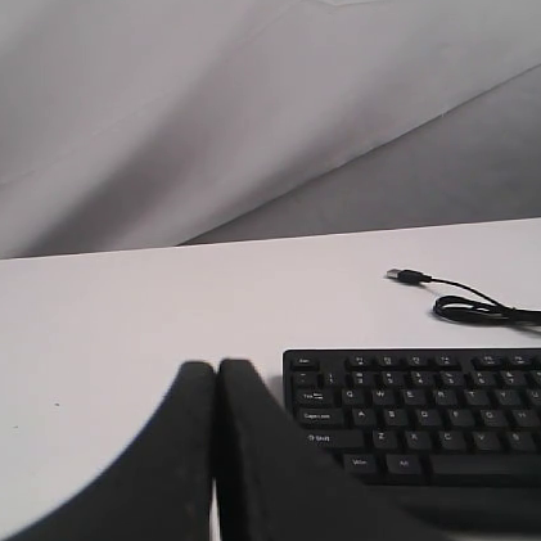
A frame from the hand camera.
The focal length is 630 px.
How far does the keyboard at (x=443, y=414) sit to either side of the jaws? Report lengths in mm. Right by 135 mm
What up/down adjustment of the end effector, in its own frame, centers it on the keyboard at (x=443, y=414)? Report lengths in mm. Down by 143 mm
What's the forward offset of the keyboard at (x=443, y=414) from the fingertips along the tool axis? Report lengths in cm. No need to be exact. 22 cm
